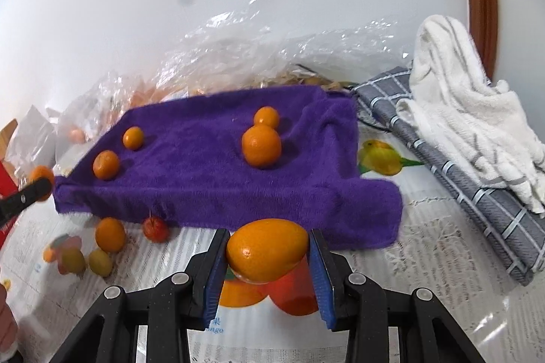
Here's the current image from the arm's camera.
- Depth estimate for the small red apple @ (156, 231), please. Roughly is fine.
- 0.17 meters
- Does the fruit @ (260, 141) stretch wider than 0.02 meters?
- yes
- Tell me the distance from the viewpoint to the white towel. Roughly is fine.
- 0.18 meters
- Report the depth value at the fruit @ (260, 141). Roughly is fine.
- 0.21 meters
